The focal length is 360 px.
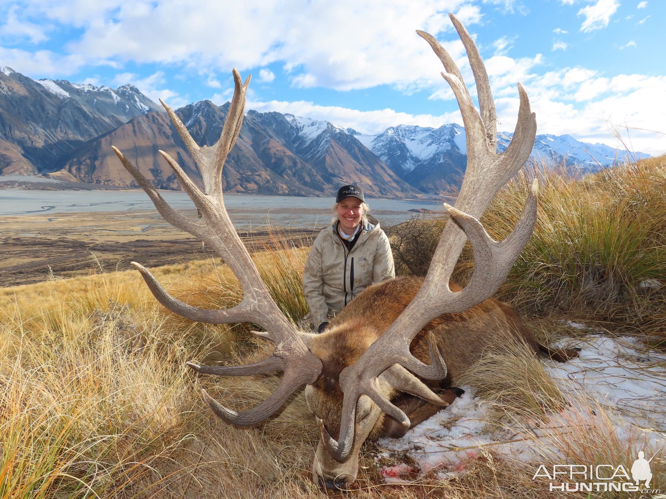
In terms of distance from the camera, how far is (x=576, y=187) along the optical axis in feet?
19.0

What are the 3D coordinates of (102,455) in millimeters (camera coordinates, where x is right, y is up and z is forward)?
(-1612, -1446, 2516)

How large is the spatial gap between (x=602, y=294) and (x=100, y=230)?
269 ft

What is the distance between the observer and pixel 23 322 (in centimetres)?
487

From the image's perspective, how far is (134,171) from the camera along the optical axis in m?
2.49

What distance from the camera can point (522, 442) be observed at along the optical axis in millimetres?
2326

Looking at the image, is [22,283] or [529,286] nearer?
[529,286]

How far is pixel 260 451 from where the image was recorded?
104 inches

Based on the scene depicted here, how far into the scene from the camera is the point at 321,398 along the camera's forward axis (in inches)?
93.8

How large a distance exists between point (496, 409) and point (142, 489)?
8.42 ft

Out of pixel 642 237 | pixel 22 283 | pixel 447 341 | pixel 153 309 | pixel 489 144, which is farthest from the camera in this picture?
pixel 22 283

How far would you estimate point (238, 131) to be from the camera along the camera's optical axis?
2.81m

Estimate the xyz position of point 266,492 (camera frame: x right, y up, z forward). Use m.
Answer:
(-0.43, -1.56, 2.31)

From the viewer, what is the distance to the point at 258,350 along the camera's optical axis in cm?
446

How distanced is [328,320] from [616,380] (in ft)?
8.67

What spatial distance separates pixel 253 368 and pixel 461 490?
4.96 ft

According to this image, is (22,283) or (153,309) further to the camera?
(22,283)

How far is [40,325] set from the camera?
5559 millimetres

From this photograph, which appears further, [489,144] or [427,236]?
[427,236]

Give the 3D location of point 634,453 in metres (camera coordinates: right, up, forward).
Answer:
(1.56, -1.06, 1.86)

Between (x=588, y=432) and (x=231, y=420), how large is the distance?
217 centimetres

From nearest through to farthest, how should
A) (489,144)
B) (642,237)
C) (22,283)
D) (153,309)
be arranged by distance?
(489,144)
(642,237)
(153,309)
(22,283)

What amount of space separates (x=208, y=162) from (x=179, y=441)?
208cm
